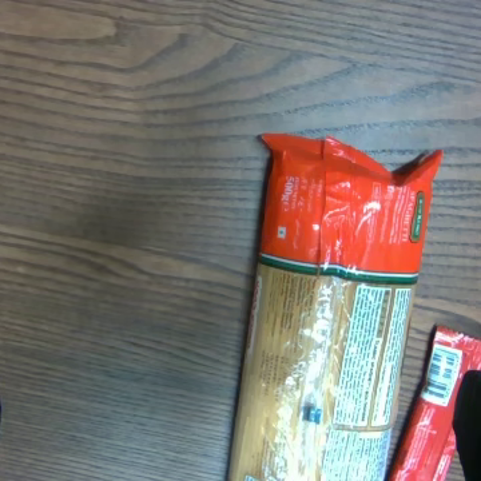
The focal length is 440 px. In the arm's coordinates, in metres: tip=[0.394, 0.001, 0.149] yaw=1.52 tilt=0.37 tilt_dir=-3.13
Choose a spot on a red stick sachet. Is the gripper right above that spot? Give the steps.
Red stick sachet: pixel (461, 354)
Spot straight below the gripper: (226, 276)
Offset right in the image ≈ 0.133 m
Offset up in the image ≈ -0.041 m
Image right, in the arm's axes = (cos(yaw), sin(yaw)) = (cos(1.52), sin(1.52)) = (0.051, 0.999)
Image up, in the arm's axes = (-sin(yaw), cos(yaw)) = (-0.999, 0.051)
Move = offset right · image right + offset up · image up = 0.133 · (0.051, 0.999) + (-0.041) · (-0.999, 0.051) = (0.048, 0.131) m
Goal = tip + move = (0.394, 0.001) + (0.048, 0.131) = (0.442, 0.132) m
Distance to move = √(0.048² + 0.131²) = 0.140 m
Lined up (within 0.02 m)? 0.140 ≥ 0.02, so no
